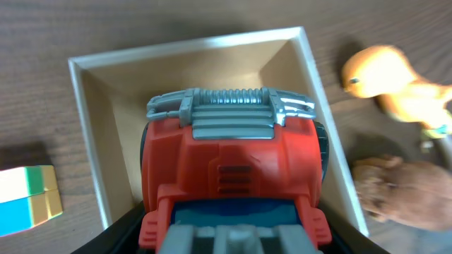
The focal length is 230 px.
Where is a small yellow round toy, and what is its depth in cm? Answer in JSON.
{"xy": [380, 75], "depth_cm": 27.4}
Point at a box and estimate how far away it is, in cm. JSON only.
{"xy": [258, 59], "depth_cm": 23.9}
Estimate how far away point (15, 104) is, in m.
0.232
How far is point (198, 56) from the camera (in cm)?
19.4
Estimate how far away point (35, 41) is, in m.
0.246
